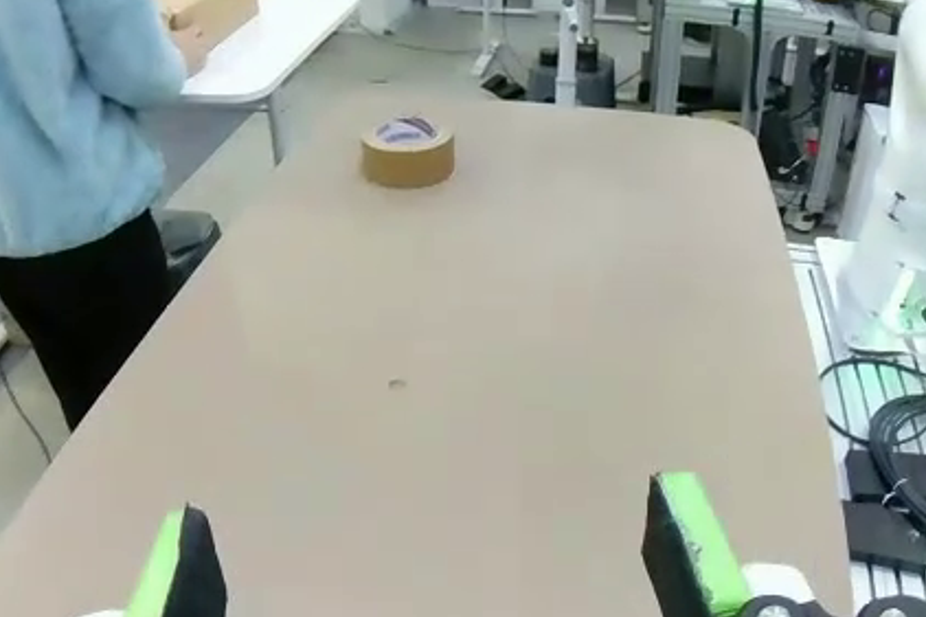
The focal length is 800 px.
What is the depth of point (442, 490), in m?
0.549
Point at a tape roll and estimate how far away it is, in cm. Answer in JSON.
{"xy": [409, 154], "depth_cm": 89.0}
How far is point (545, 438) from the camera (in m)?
0.583
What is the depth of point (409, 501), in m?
0.541
